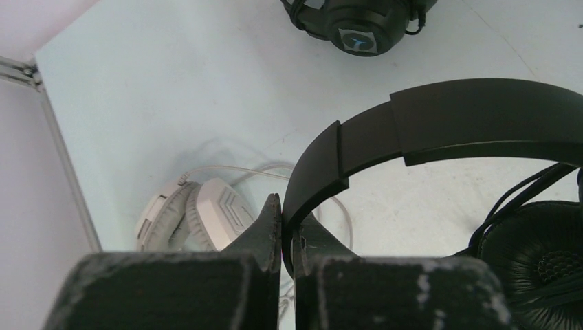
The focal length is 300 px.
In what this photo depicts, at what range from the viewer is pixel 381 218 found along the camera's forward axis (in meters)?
0.381

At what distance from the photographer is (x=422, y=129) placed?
0.077 m

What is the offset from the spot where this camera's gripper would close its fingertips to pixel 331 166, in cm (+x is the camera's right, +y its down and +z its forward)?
(1.4, -1.8, -6.1)

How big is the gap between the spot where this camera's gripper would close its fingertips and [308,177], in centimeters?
5.4

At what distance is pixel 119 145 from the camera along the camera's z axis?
498mm

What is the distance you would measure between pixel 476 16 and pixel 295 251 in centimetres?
41.5

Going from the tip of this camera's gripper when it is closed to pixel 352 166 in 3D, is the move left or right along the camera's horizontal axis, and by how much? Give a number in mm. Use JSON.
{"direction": "right", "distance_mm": 19}

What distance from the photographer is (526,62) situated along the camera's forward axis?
1.131 ft

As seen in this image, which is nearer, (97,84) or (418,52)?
(418,52)

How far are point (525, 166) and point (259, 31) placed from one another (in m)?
0.391

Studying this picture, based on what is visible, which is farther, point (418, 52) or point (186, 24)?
point (186, 24)

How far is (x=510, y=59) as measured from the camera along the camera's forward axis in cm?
35.0

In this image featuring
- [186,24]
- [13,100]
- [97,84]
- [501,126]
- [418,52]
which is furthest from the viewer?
[13,100]

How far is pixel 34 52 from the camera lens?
56.7cm

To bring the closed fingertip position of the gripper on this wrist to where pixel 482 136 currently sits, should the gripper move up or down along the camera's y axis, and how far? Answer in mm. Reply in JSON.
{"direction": "up", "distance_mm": 25}

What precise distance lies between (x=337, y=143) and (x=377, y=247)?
323 millimetres

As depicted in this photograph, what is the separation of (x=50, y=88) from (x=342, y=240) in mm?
594

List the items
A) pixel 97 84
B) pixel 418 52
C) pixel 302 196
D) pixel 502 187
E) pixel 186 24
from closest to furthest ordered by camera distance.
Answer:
pixel 302 196 < pixel 502 187 < pixel 418 52 < pixel 186 24 < pixel 97 84

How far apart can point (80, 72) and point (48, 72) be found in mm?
77

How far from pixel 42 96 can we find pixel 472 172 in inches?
30.37

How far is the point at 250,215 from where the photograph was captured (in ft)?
1.262

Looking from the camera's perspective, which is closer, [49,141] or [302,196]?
[302,196]

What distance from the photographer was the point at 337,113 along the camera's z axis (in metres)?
0.402

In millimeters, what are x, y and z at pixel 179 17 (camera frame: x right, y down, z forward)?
(-186, -241, 477)

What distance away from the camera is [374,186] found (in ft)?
1.263

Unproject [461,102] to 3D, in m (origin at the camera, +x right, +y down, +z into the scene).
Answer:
(0.044, -0.017, 0.077)

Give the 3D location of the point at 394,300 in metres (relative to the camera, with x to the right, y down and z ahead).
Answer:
(0.011, 0.014, 0.032)
